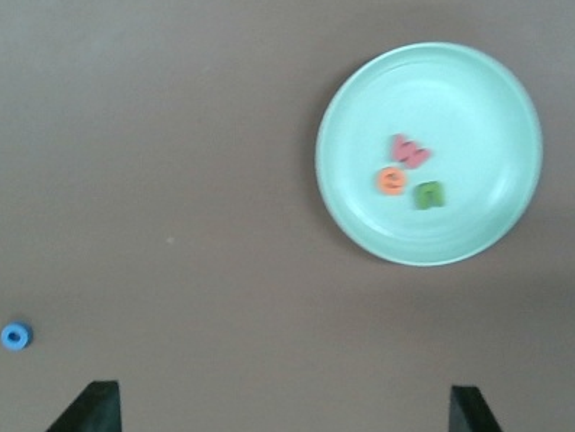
| depth to point 255,284 | 541 millimeters |
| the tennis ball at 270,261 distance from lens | not in frame |
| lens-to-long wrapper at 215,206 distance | no long wrapper in this image |
| pixel of the green plate | 483,105 |
| point 44,326 depth | 555 millimeters |
